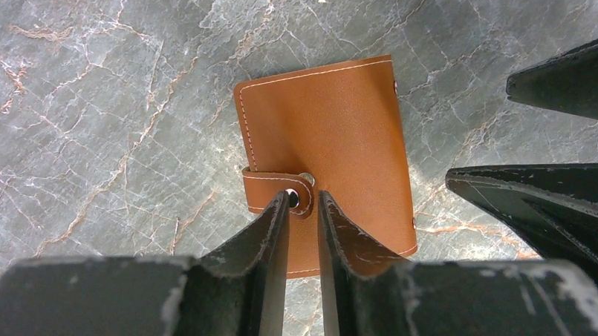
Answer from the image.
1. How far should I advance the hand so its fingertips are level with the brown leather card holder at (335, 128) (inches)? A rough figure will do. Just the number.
1
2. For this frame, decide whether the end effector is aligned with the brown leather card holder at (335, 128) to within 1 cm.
Nope
